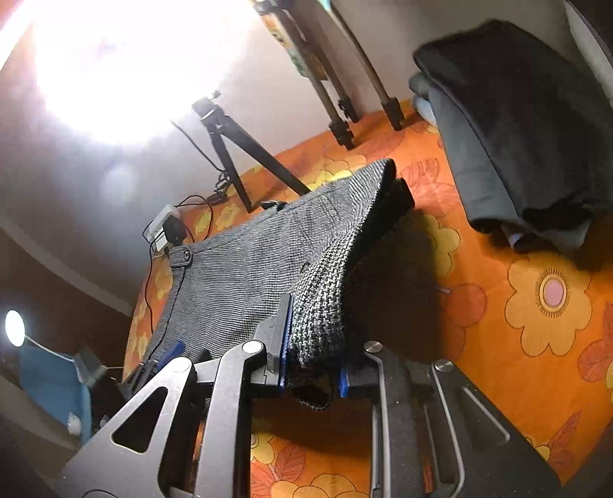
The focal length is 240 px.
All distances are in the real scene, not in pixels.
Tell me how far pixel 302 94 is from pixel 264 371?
16.06 inches

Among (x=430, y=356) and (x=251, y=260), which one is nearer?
(x=430, y=356)

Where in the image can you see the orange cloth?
[536,307]

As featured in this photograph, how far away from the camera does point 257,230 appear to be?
27.9 cm

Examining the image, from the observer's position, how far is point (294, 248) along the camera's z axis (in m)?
0.24

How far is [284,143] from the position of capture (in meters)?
0.44

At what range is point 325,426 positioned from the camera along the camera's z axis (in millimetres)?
158

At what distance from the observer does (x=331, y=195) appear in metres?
0.23

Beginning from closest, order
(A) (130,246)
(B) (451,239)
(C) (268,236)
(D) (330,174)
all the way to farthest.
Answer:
1. (B) (451,239)
2. (C) (268,236)
3. (D) (330,174)
4. (A) (130,246)

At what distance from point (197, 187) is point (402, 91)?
1.618ft

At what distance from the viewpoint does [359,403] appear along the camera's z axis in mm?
158

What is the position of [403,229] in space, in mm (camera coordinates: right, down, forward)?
(98, -12, 227)

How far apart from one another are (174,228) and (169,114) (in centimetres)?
26.0

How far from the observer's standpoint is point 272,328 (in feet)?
0.30

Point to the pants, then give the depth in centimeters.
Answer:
(318, 307), 8.8 centimeters

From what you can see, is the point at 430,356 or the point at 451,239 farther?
the point at 451,239

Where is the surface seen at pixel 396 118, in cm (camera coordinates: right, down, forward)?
(13.1, -17.8, 29.4)

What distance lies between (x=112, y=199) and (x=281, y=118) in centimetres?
57.6

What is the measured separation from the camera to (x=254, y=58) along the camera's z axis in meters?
0.29
